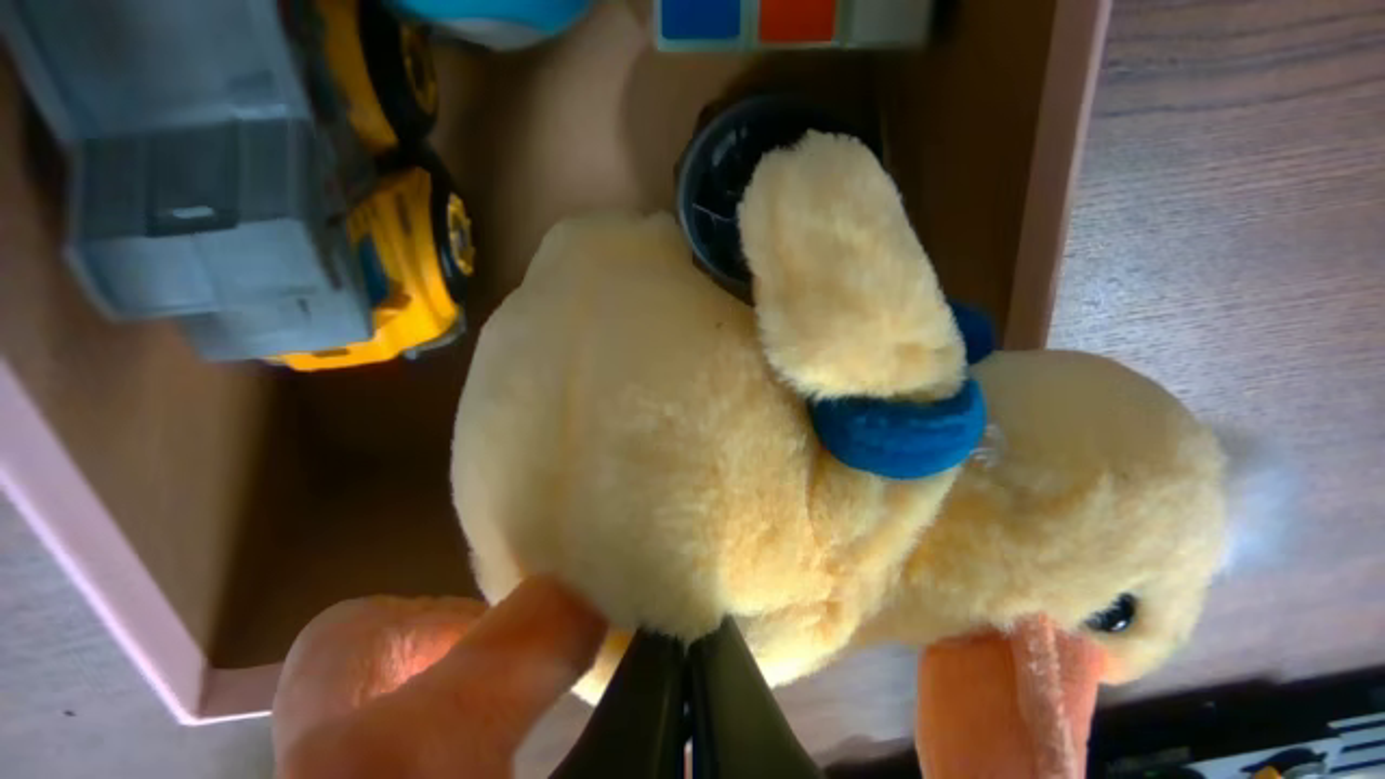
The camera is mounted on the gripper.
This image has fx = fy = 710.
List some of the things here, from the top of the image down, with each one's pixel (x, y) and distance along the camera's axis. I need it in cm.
black round plastic object: [715, 169], 17.8 cm
yellow gray toy truck: [258, 178], 12.5 cm
cardboard box: [206, 513], 15.9 cm

